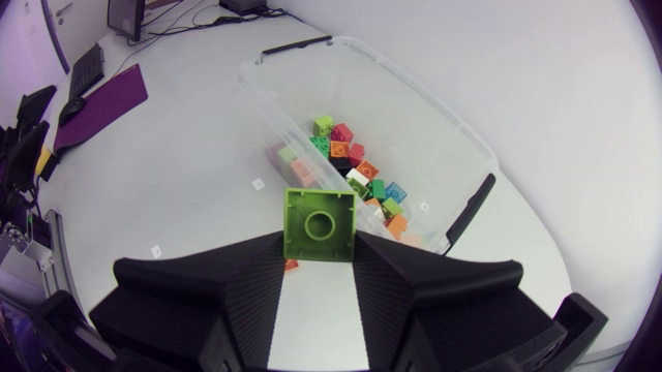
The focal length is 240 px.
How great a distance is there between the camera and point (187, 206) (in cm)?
32.3

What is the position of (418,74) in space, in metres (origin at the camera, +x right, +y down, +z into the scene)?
(0.250, -0.257, 0.534)

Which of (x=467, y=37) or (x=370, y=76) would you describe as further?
(x=467, y=37)

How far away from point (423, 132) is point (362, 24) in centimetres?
46.1

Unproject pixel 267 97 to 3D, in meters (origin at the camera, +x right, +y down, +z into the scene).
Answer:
(-0.052, -0.074, 0.214)

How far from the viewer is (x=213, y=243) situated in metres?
0.301

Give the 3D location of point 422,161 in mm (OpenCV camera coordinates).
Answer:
(140, -17, 307)

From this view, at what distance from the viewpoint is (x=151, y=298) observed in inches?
1.39

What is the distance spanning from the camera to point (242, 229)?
319mm

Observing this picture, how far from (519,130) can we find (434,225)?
329 mm

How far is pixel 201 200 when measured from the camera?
33.2 centimetres

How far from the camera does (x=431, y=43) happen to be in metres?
0.453

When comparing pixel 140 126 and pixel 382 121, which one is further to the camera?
pixel 140 126

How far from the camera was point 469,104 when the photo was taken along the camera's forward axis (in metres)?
0.467

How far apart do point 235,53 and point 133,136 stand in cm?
35.0

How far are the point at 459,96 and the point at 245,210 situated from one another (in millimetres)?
526

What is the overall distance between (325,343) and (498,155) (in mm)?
551

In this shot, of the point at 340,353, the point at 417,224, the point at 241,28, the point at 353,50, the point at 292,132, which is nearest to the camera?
the point at 292,132

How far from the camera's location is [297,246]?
0.098m

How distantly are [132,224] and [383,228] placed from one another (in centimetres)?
37.9

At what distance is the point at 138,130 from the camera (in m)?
0.384

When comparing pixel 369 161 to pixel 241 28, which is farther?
pixel 241 28

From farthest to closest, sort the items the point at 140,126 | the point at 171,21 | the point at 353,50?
1. the point at 171,21
2. the point at 140,126
3. the point at 353,50
